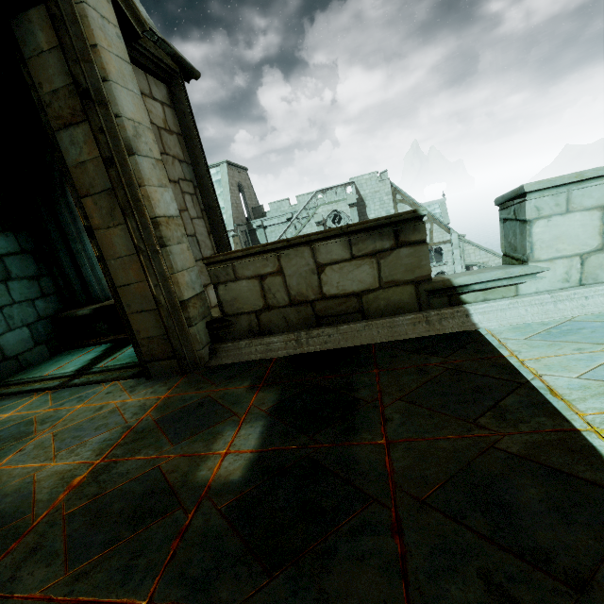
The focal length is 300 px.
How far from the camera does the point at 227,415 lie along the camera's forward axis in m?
2.58

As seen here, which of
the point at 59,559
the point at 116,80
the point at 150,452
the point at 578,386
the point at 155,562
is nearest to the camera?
the point at 155,562

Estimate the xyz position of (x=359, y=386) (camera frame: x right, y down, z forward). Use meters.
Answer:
(0.48, 0.71, 2.55)

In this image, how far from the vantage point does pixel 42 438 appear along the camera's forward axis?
9.64ft

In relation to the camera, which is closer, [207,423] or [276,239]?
[207,423]

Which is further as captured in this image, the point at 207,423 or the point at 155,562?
the point at 207,423

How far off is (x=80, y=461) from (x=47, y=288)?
16.6 feet

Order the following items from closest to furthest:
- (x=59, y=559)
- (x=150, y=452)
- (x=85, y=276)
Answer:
(x=59, y=559)
(x=150, y=452)
(x=85, y=276)

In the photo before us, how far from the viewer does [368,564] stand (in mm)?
1273

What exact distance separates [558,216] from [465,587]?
125 inches

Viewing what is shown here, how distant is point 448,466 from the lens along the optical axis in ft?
5.34

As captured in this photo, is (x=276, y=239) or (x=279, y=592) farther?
(x=276, y=239)

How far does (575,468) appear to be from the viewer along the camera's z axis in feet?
4.80

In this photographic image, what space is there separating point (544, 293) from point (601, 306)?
44 centimetres

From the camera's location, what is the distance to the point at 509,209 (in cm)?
325

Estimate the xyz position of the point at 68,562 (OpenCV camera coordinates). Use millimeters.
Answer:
(-1241, 1381, 1604)

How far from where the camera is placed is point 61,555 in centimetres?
165

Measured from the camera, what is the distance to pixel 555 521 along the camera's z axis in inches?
49.9

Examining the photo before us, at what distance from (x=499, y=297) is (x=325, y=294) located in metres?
1.84

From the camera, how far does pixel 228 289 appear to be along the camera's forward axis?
3676 millimetres

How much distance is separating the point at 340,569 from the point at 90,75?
4.32 m

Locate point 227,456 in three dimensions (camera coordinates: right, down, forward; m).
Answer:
(-0.52, 1.07, 2.10)

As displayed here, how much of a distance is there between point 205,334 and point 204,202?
2916 mm
